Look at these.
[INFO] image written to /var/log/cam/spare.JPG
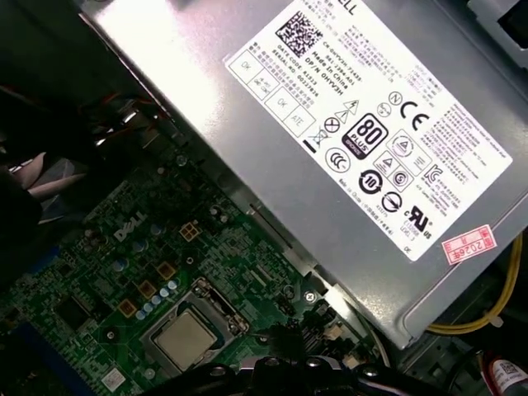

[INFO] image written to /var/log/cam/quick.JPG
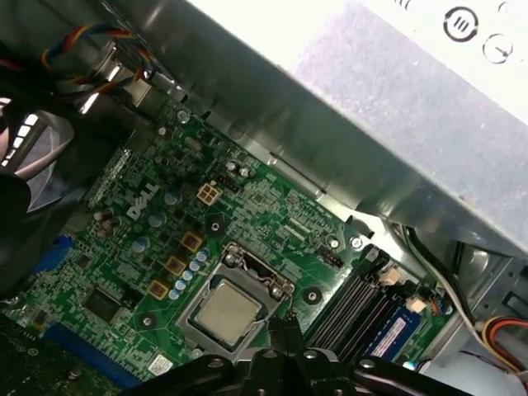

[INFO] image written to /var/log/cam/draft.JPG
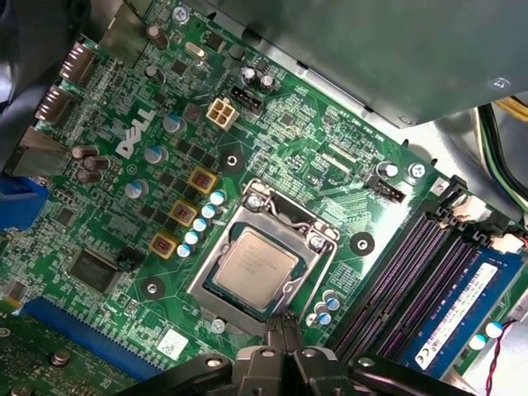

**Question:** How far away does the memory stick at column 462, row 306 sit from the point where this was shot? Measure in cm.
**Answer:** 14.1 cm

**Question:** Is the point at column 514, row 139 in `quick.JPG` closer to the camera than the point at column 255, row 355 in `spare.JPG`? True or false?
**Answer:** true

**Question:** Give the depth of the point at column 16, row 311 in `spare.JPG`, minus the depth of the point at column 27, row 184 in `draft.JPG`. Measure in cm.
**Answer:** 7.0 cm

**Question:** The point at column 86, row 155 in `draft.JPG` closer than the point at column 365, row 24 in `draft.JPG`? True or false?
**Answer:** false

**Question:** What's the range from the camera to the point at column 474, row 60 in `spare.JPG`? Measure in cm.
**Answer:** 9.6 cm

